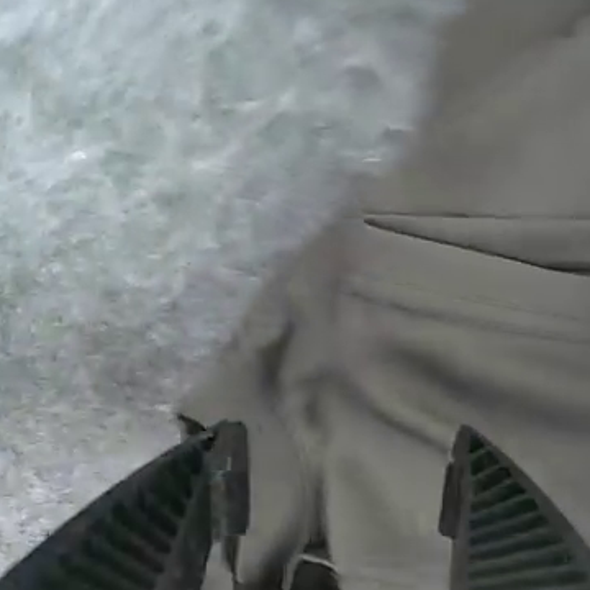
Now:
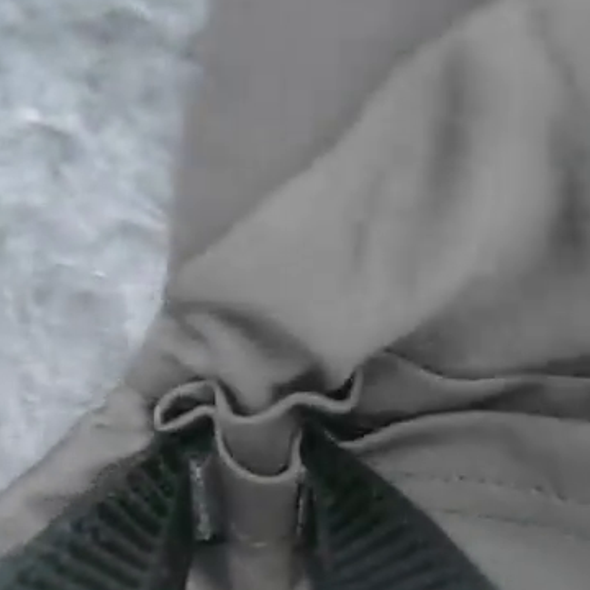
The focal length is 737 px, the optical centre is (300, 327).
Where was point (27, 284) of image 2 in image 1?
[326, 166]
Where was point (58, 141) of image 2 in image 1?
[367, 79]
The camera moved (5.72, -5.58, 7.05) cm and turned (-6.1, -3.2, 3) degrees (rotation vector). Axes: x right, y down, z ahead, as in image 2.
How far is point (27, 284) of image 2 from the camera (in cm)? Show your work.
In image 1: (326, 166)
Lens distortion: small
Without the rotation = (326, 166) rotated by (6.1, 3.2, -3) degrees = (358, 79)
Shift in x = 358 − 27 = 331 px
Pixels from centre = 358 − 300 = 58 px
Depth = (focal length × move right − pixels from centre × move ahead) ÷ shift = (737 × 5.72 − 58 × 7.05) ÷ 331 = (4215.64 − 408.9) ÷ 331 = 3806.74 ÷ 331 = 11.5 cm
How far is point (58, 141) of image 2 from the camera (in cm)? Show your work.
In image 1: (367, 79)
Lens distortion: small
Without the rotation = (367, 79) rotated by (6.1, 3.2, -3) degrees = (397, -18)
Shift in x = 397 − 58 = 339 px
Pixels from centre = 397 − 300 = 97 px
Depth = (focal length × move right − pixels from centre × move ahead) ÷ shift = (737 × 5.72 − 97 × 7.05) ÷ 339 = (4215.64 − 683.85) ÷ 339 = 3531.79 ÷ 339 = 10.4 cm
